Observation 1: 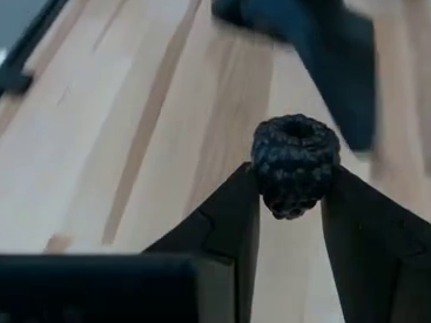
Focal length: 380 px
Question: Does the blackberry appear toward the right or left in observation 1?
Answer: right

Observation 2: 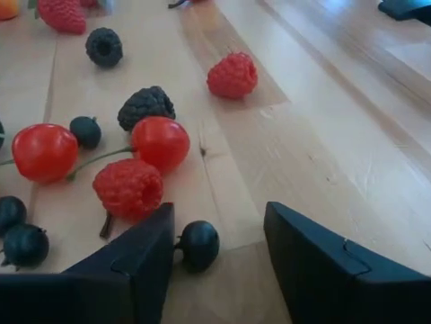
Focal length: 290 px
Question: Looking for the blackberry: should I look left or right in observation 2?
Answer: left

